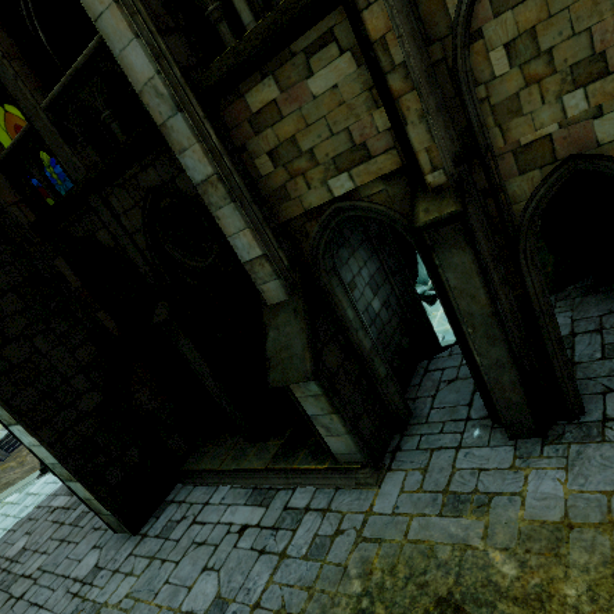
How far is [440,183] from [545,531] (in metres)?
4.61

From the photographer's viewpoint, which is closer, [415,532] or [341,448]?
[415,532]

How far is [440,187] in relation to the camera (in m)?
5.59

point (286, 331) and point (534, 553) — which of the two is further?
point (286, 331)

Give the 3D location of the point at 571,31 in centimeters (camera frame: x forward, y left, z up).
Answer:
(457, -259, 265)

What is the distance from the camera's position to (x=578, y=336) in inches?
329

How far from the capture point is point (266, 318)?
759 centimetres

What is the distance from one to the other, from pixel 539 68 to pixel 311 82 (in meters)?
2.62

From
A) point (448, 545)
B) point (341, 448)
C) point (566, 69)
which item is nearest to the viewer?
point (566, 69)

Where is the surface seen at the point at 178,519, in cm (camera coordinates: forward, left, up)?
(973, 292, -486)

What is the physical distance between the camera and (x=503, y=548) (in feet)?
17.6

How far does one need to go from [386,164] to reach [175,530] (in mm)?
8535

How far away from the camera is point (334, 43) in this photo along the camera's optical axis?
558 cm

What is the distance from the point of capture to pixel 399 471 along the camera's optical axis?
7534mm

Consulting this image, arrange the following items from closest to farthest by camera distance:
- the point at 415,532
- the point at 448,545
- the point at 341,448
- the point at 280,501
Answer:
the point at 448,545, the point at 415,532, the point at 341,448, the point at 280,501

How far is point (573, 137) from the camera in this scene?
16.2ft

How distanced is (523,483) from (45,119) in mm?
9774

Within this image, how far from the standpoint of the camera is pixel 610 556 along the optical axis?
466cm

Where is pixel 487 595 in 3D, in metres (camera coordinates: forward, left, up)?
(4.96, -2.21, -3.53)

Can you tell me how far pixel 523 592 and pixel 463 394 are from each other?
13.6 ft

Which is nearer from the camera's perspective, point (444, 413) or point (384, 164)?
point (384, 164)

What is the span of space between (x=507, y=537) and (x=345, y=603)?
2.43 metres

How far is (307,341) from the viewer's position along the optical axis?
6995mm
